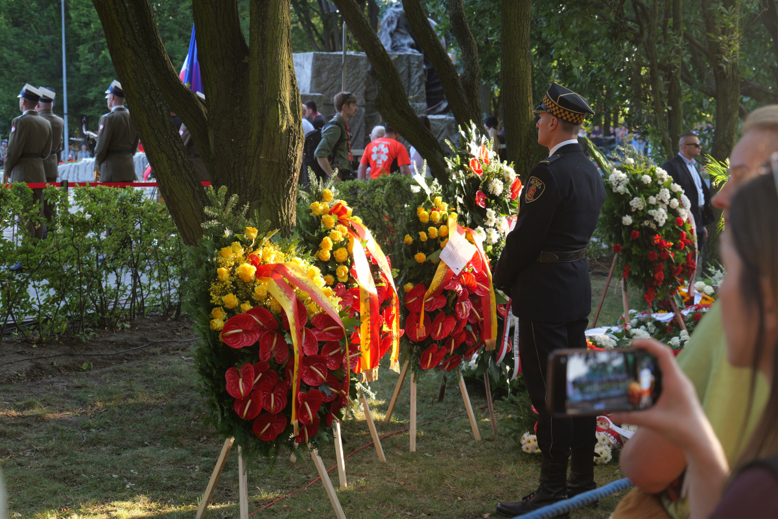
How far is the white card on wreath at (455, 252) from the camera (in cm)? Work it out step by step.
Opposite edges: (467, 239), (446, 264)
True size ≈ 21.3 cm
Size in pixels = √((467 − 446)² + (264 − 239)²) = 33 px
Focal length ≈ 650 px
Distance from the camera = focal length × true size / size in pixels = 650 × 21.3 / 33 = 419.5 cm
